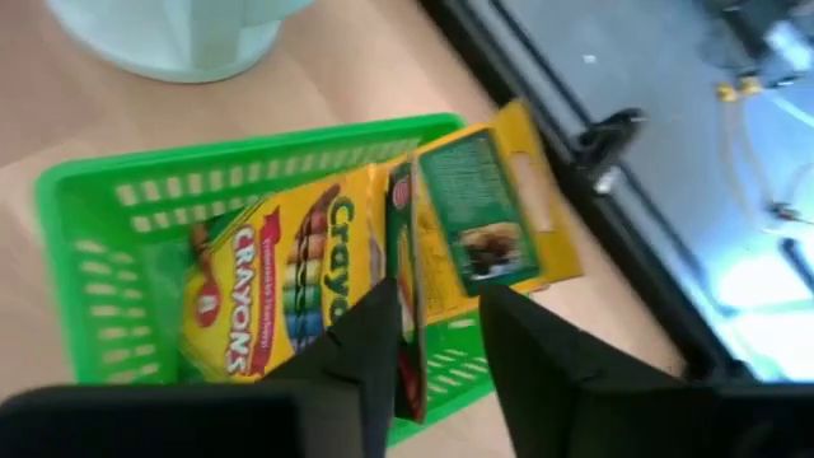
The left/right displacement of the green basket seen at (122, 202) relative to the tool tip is 105 millimeters left.
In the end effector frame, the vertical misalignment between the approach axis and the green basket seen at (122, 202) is 15 millimeters up.
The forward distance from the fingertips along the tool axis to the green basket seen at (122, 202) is 35 millimeters.
